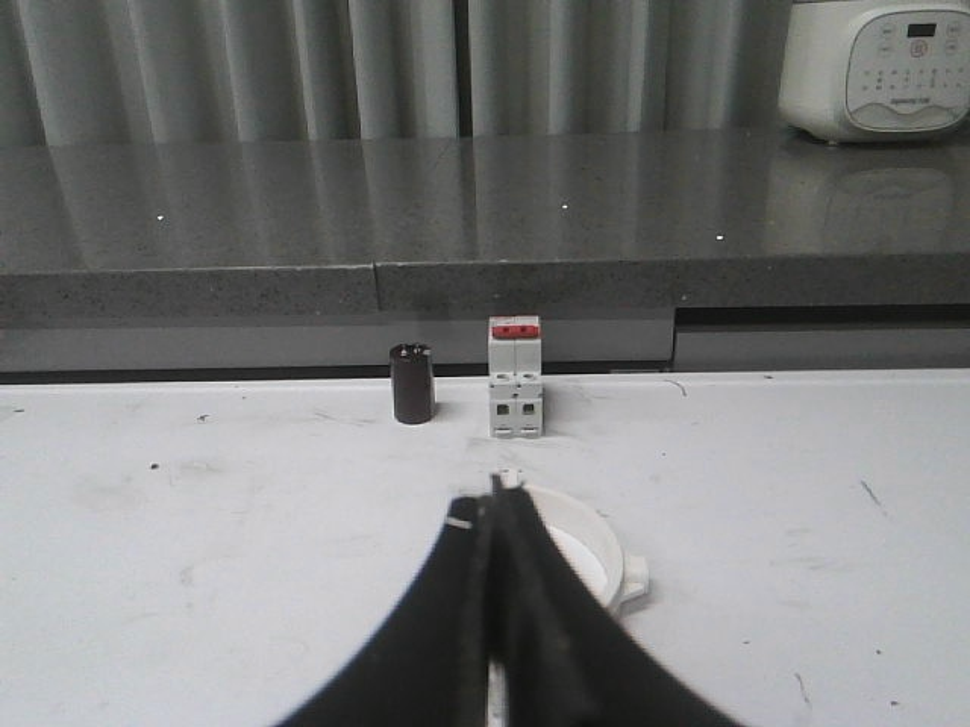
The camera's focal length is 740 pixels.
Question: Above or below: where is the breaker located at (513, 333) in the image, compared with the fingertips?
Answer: above

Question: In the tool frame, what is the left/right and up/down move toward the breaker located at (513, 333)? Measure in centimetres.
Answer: 1.6 centimetres to the right, then 9.5 centimetres down

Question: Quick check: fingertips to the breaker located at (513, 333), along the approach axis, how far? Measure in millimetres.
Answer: 368 millimetres

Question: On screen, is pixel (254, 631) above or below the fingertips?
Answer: below

